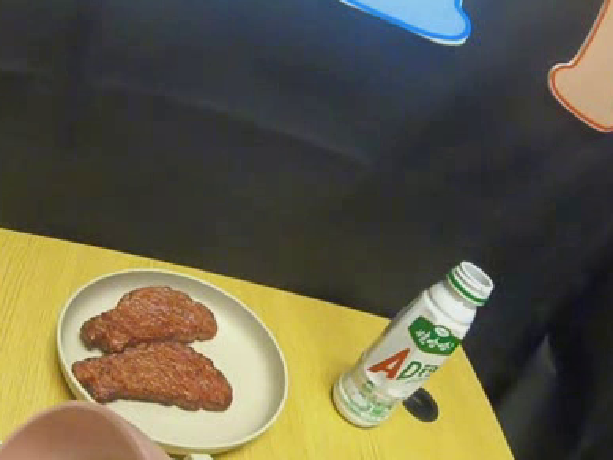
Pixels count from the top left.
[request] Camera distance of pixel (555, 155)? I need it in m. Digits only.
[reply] 0.609
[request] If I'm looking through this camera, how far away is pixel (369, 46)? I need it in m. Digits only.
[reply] 0.492
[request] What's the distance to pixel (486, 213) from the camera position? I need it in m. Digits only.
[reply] 0.638
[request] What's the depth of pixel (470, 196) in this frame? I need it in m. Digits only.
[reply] 0.617
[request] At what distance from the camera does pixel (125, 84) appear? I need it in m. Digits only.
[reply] 0.467
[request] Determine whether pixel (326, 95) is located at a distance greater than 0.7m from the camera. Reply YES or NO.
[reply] NO.
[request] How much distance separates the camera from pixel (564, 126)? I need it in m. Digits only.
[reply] 0.586
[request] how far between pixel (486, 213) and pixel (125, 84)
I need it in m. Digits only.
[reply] 0.446
